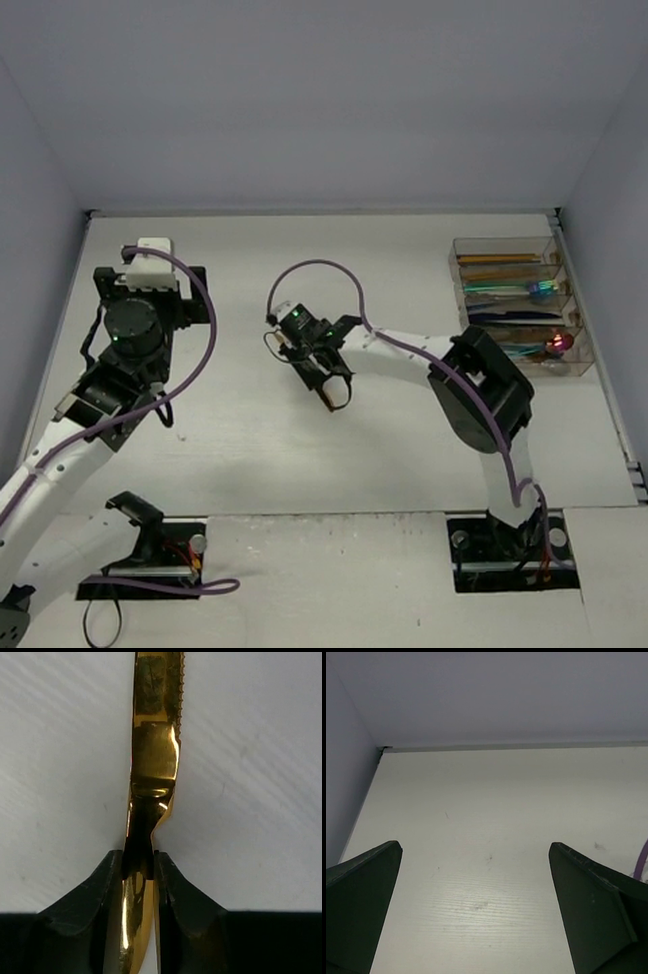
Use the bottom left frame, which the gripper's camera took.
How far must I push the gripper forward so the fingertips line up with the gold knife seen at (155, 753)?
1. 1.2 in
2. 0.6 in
2.
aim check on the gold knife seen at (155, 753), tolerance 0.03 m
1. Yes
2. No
2.
